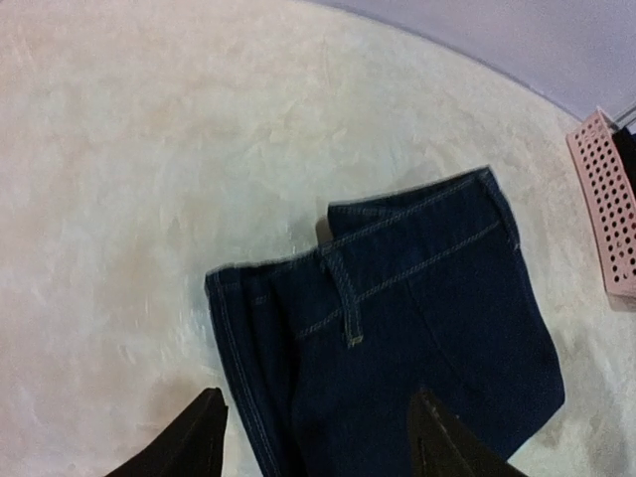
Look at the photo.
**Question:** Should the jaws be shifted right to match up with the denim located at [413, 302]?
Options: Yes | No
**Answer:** Yes

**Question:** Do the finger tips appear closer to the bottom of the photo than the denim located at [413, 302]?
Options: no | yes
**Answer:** yes

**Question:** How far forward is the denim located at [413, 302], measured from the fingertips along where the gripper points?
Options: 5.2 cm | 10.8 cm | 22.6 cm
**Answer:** 10.8 cm

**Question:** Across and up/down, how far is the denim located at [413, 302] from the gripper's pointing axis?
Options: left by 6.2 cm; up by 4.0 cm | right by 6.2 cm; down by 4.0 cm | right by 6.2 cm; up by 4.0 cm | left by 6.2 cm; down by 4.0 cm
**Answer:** right by 6.2 cm; down by 4.0 cm

